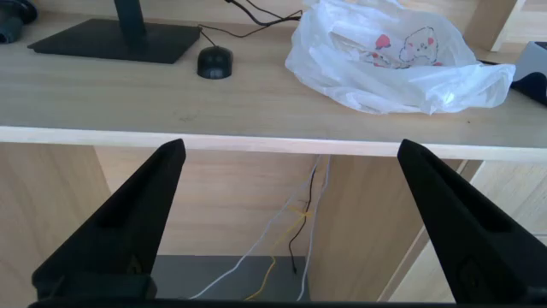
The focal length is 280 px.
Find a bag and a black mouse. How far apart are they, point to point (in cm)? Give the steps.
Bag: at (380, 55), depth ≈ 54.3 cm
Black mouse: at (215, 59), depth ≈ 41.9 cm
Difference across the image ≈ 30.3 cm
Depth difference = 54.3 - 41.9 = 12.4 cm
Distance = √(difference across the image² + depth difference²) = √(30.3² + 12.4²) = 32.7 cm
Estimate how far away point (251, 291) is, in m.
1.143
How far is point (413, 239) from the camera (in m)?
0.463
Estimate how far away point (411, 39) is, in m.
0.518
